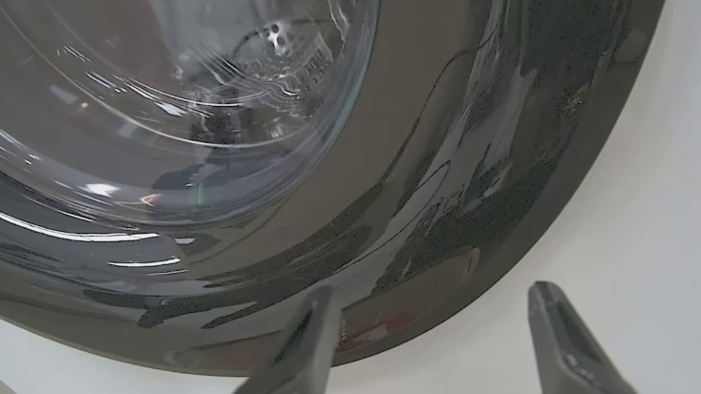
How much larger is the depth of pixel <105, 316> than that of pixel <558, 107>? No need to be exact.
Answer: roughly 14 cm
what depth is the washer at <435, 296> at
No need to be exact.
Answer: roughly 25 cm
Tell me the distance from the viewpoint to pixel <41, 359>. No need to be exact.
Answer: roughly 43 cm
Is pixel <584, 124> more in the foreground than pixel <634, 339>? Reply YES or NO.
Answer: YES
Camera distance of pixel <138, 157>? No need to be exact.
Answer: roughly 31 cm
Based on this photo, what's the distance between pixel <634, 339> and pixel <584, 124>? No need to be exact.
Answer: roughly 18 cm
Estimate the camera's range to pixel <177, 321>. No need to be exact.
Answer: roughly 31 cm
